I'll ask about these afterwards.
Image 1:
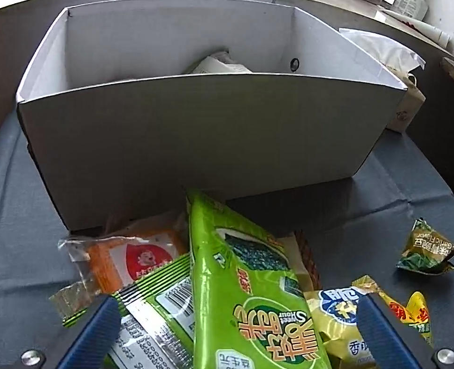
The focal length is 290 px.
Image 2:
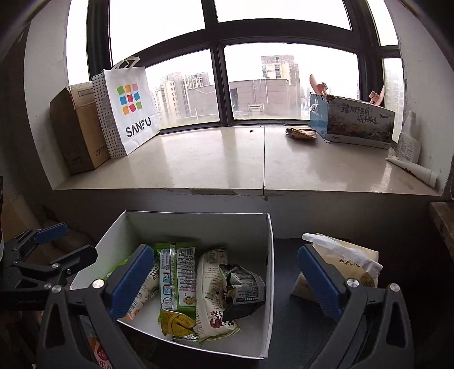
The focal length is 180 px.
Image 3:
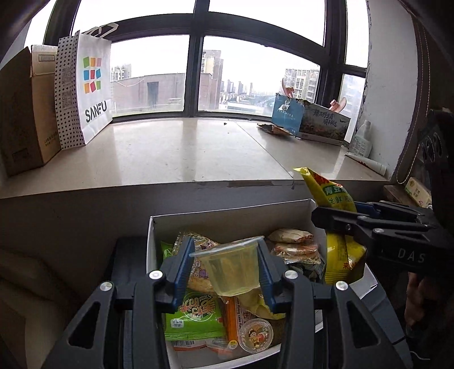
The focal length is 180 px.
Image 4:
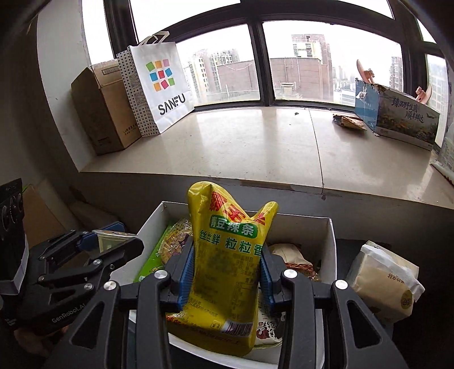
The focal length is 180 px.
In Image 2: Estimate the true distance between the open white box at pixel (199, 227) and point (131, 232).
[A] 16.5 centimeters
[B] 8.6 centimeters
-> [A] 16.5 centimeters
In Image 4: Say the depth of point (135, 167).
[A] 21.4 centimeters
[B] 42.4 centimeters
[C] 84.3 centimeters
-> [B] 42.4 centimeters
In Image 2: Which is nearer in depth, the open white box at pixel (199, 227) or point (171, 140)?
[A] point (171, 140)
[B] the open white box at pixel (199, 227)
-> [B] the open white box at pixel (199, 227)
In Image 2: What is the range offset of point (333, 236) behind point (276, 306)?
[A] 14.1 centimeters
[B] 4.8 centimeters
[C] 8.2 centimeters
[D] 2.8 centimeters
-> [C] 8.2 centimeters
